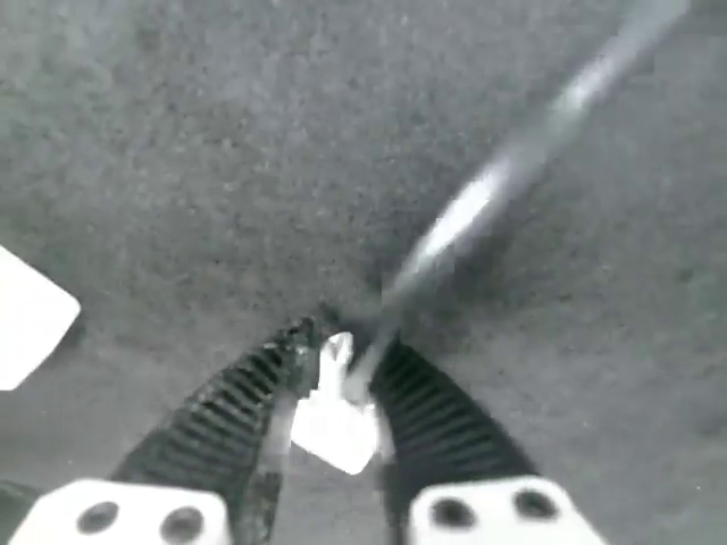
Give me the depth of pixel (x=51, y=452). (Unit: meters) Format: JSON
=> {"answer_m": 0.220}
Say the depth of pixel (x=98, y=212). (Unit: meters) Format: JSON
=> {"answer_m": 0.131}
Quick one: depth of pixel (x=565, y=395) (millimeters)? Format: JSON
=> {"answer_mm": 160}
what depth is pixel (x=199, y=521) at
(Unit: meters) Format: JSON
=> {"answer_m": 0.076}
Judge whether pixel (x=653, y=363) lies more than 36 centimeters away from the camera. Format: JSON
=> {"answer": false}
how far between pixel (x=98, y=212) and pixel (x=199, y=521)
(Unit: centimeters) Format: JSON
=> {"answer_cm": 8.6}
